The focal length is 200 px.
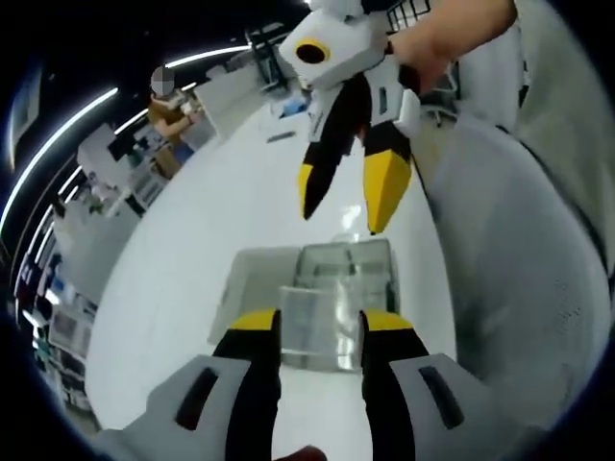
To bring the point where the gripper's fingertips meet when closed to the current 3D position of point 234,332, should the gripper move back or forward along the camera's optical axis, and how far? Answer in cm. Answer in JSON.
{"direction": "back", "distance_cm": 4.9}

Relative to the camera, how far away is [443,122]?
1.996 m

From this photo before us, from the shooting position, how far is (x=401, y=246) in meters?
0.285

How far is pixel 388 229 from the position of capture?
0.312m

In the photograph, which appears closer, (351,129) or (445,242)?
(351,129)

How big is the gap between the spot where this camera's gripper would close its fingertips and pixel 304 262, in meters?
0.151

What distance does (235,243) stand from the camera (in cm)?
40.3

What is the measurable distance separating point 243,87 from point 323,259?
150.0 cm

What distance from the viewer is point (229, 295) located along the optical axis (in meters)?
0.279

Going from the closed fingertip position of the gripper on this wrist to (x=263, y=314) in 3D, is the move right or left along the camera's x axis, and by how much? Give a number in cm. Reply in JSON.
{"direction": "left", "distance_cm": 2.5}

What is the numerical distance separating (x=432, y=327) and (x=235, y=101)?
1.487 metres

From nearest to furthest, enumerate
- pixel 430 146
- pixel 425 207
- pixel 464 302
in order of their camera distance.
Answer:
pixel 464 302
pixel 425 207
pixel 430 146

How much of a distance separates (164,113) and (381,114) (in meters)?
1.653

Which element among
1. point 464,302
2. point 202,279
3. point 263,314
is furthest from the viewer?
point 202,279

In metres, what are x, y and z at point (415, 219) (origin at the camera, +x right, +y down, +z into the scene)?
(0.162, -0.007, 0.307)

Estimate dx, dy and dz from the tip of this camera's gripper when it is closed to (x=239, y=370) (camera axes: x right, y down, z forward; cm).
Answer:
(-2.2, -0.3, -7.4)

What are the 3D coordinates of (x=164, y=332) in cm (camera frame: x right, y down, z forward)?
(-32.0, 22.9, 29.4)

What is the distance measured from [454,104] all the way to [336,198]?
113.78 inches

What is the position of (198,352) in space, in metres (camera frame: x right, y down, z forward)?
(-0.201, 0.219, 0.252)

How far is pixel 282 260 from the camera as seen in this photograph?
11.89 inches

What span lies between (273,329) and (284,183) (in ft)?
1.441

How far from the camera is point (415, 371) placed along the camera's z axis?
4.9cm

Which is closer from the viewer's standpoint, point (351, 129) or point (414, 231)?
point (351, 129)

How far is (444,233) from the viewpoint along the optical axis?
11.04 inches

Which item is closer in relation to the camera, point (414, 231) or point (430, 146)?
point (414, 231)

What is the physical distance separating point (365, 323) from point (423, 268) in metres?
0.197

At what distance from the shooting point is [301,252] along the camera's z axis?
10.91 inches
